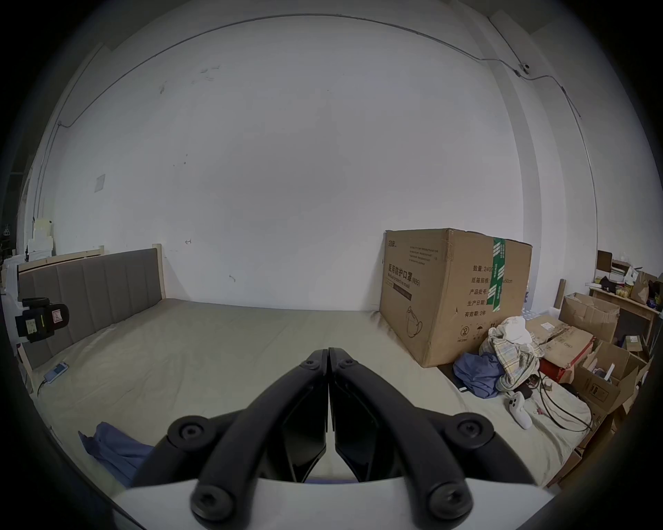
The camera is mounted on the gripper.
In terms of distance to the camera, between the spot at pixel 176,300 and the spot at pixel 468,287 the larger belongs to the spot at pixel 176,300.
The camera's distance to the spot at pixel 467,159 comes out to 109.7 cm.
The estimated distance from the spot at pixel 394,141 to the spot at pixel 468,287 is 99.7 cm.
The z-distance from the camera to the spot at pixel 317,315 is 107.6 cm.
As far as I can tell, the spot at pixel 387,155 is 106.8 cm from the camera.
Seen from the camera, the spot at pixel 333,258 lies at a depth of 114.6 cm.
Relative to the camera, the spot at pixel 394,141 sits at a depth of 105.4 cm.
